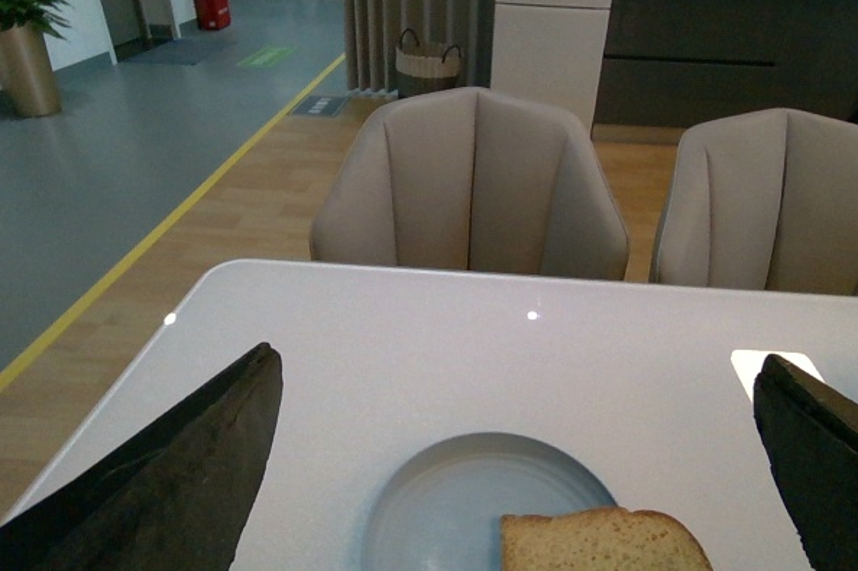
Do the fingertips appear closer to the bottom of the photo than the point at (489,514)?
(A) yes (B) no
(B)
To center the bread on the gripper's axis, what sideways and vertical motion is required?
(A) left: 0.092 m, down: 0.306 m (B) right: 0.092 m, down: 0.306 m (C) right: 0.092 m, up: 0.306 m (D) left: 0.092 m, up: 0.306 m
(B)
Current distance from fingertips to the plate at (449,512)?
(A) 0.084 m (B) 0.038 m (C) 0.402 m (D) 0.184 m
(C)
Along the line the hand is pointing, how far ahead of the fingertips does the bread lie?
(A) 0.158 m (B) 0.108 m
(A)
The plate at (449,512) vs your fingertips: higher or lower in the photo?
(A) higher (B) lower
(B)
